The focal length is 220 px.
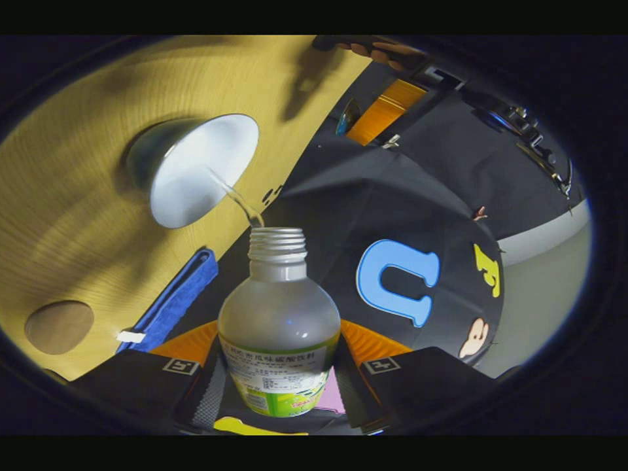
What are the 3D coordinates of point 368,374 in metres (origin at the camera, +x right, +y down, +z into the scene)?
(0.025, 0.062, 0.064)

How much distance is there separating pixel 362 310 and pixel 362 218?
11.23 inches

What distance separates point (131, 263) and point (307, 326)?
0.629 ft

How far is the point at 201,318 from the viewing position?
42.3cm

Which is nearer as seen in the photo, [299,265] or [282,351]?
[282,351]

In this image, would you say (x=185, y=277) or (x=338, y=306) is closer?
(x=185, y=277)

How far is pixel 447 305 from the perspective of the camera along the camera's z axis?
570mm

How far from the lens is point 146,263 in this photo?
0.177 meters

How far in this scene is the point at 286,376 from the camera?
0.255ft

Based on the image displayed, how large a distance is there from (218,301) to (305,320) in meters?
0.472

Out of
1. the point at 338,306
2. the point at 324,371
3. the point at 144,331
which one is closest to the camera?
the point at 324,371

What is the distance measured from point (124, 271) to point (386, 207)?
62.1cm

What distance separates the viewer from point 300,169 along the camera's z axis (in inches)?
23.03

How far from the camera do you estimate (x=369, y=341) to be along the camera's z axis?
9.6cm

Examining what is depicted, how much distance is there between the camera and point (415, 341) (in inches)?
19.43

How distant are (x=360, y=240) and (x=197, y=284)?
423mm

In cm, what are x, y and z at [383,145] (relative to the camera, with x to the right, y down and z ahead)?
(22.9, -31.7, 57.5)

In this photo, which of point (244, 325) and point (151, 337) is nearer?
point (244, 325)

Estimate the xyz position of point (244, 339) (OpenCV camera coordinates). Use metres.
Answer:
(-0.028, 0.051, 0.076)

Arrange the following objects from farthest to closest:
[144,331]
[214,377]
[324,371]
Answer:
[144,331], [324,371], [214,377]

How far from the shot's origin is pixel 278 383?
79 mm

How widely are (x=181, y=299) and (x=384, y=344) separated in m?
0.367

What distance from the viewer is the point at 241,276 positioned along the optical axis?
1.685ft
